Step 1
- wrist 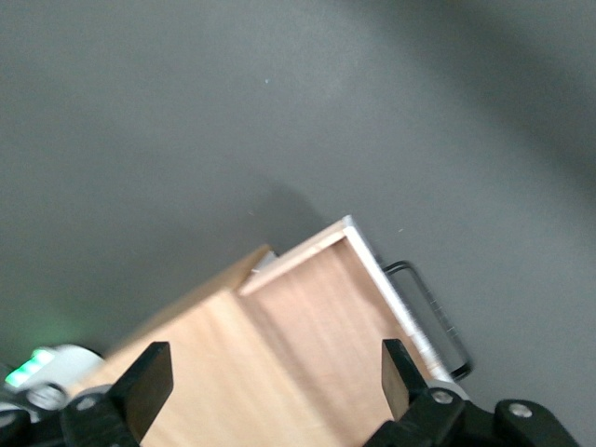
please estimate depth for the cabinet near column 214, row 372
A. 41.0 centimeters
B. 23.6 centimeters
A
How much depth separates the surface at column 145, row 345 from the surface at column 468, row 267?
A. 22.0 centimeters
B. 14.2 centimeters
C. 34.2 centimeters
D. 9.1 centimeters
B
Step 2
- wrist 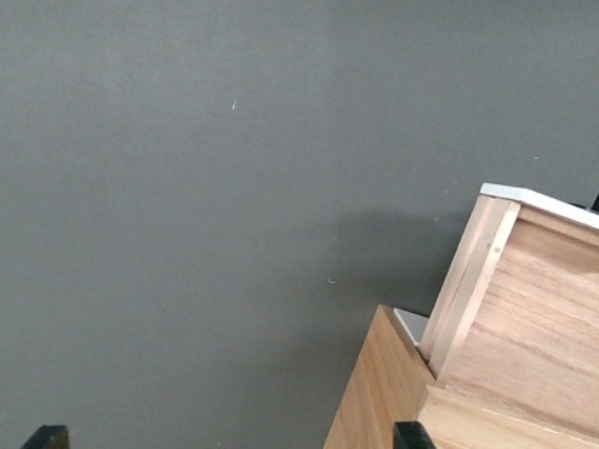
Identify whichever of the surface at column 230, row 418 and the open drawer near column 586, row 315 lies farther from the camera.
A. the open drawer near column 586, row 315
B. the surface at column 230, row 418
B
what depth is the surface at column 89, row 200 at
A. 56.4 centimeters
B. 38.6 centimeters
A
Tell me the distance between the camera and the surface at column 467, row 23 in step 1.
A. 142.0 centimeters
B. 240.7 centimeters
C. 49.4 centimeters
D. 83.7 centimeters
C
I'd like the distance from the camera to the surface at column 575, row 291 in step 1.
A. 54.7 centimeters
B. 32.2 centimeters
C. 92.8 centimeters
A
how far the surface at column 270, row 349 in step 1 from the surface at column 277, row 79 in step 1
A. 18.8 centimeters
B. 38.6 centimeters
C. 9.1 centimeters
B
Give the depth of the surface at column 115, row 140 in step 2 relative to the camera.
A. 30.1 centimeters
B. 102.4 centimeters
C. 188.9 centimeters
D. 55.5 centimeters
D
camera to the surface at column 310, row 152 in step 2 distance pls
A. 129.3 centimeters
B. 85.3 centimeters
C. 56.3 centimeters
C
